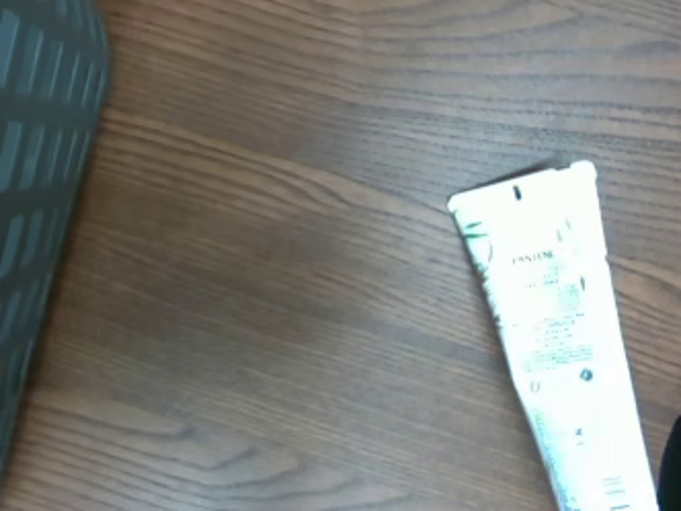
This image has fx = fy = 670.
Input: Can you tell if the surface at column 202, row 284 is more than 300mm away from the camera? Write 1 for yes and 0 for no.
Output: 1
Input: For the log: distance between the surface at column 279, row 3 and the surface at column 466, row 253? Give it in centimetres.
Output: 17.3cm
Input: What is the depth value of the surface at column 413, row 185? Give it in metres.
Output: 0.371m
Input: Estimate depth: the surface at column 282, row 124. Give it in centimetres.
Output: 36.6cm
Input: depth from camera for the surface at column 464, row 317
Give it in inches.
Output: 15.0in
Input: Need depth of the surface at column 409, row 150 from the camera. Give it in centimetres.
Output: 36.9cm
